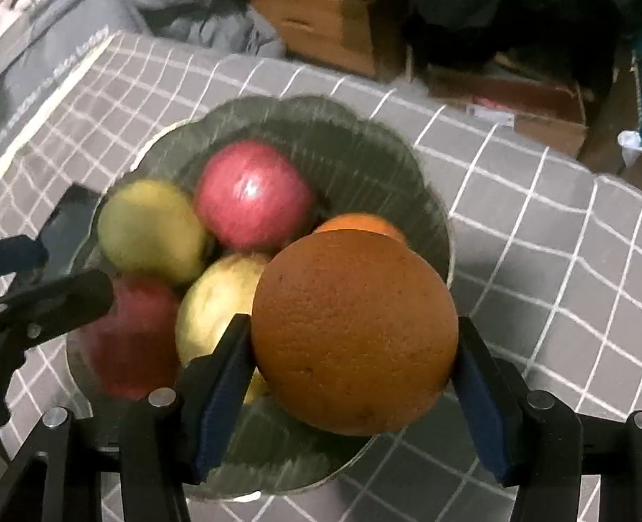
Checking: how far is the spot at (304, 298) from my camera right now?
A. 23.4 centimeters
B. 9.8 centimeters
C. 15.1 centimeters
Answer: B
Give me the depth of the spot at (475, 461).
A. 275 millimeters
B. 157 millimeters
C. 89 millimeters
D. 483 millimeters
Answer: B
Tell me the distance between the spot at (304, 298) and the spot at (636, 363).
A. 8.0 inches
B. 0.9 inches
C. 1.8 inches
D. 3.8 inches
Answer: A
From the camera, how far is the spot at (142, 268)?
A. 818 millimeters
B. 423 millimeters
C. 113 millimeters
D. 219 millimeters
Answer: D
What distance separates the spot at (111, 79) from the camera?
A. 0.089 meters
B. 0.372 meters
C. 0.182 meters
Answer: B
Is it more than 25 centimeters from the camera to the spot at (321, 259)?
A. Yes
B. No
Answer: B
